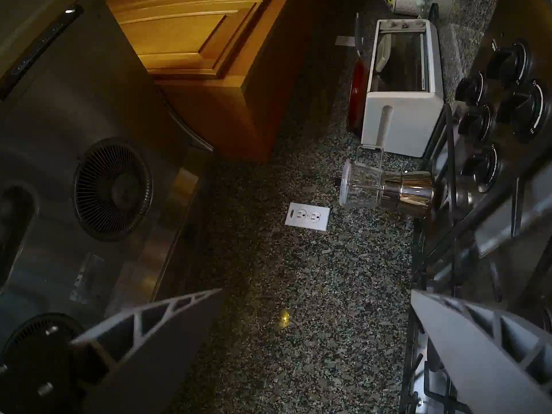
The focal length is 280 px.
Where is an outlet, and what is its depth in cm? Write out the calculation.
Pixel: (302, 216)
Edges: (287, 213), (327, 219)
Size in the image = sqrt((327 - 287)**2 + (219 - 213)**2) = 40 px
True size ~ 11.3 cm
Distance = focal length * true size / size in the image = 280 * 11.3 / 40 = 79.1 cm
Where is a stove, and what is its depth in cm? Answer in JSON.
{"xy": [540, 226], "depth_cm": 21.1}
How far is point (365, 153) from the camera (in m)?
0.838
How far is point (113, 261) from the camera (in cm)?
56.3
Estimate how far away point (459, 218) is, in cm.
39.8
